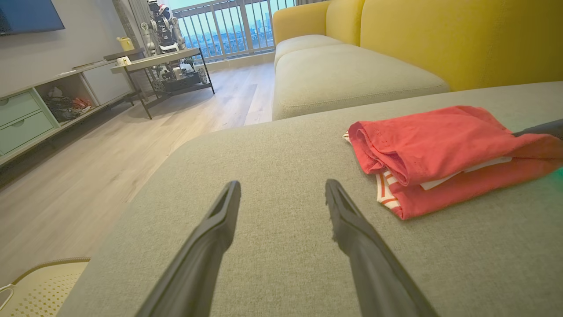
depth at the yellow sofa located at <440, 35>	69.5 cm
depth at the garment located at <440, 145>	22.4 cm
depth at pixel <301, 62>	105.6 cm
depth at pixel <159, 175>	38.5 cm
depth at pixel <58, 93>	184.7 cm
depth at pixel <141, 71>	247.5 cm
